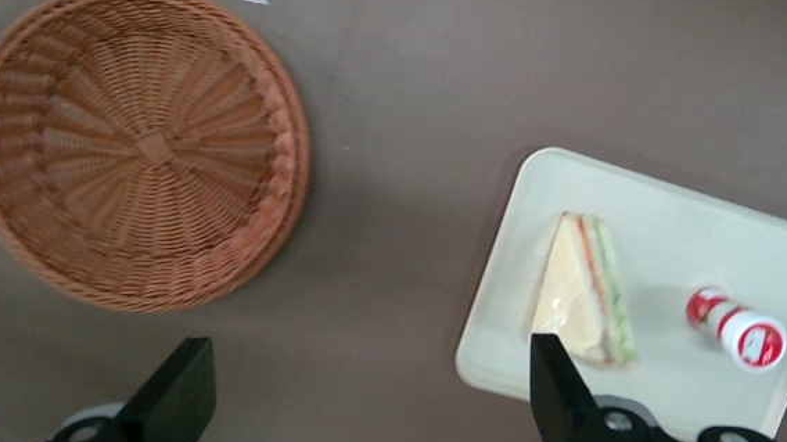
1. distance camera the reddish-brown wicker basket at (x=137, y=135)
Estimated at 51.0 cm.
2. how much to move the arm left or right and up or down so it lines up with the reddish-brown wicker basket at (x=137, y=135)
The move is 24.4 cm to the left and 0.5 cm up.
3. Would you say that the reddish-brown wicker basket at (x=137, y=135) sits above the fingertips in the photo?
Yes.
